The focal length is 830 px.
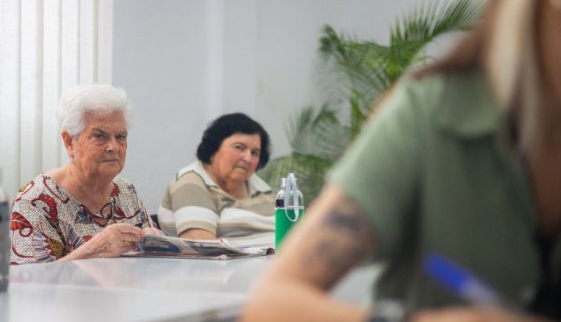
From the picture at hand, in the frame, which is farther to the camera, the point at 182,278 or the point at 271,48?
the point at 271,48

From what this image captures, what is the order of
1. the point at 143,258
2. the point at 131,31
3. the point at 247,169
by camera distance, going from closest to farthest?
the point at 143,258 → the point at 247,169 → the point at 131,31

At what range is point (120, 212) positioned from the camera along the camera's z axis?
3144 mm

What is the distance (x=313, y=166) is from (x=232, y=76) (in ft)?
2.64

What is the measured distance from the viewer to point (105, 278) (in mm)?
1905

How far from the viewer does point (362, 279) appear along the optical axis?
1503 mm

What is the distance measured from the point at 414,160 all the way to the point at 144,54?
4180 millimetres

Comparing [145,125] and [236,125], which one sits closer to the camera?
[236,125]

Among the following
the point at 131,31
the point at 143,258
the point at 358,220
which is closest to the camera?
the point at 358,220

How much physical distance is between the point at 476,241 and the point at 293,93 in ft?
16.7

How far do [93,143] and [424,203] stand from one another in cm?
233

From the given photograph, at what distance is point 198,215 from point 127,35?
5.74 feet

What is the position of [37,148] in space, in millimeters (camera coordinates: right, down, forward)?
(-1246, -66, 4271)

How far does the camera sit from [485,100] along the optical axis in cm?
94

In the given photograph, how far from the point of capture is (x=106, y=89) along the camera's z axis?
3.25 m

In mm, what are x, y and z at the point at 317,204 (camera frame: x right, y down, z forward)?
(41, 49, 929)

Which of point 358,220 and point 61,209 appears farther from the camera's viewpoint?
point 61,209

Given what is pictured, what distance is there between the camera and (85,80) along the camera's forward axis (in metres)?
4.53

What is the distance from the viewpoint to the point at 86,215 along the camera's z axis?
2990mm

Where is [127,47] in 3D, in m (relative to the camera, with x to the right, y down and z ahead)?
(-0.89, -0.66, 4.83)

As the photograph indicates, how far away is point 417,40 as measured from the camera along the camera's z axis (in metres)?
5.53

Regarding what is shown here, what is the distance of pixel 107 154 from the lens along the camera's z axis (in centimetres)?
308

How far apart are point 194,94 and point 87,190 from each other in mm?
2267
